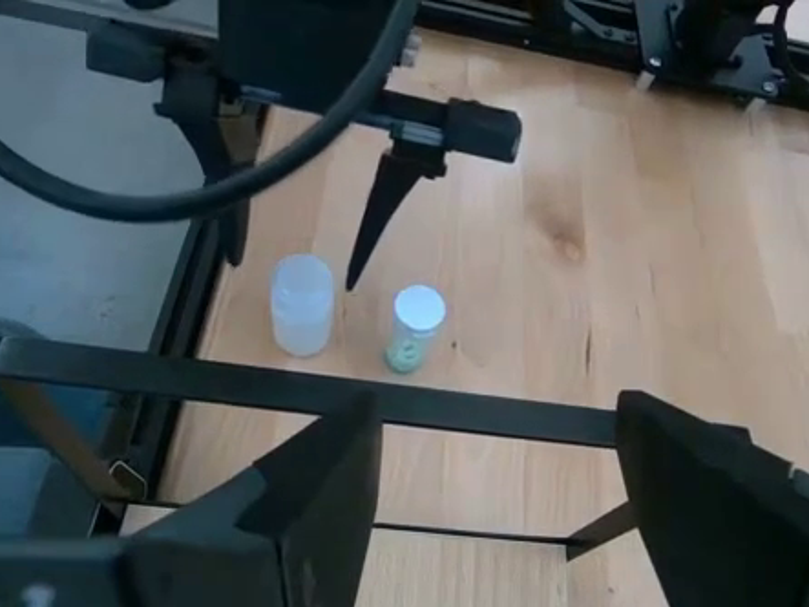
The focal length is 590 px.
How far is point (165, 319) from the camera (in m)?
0.338
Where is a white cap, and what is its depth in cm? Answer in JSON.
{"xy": [419, 300], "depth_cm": 30.7}
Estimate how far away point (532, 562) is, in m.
0.271
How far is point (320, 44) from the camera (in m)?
0.197
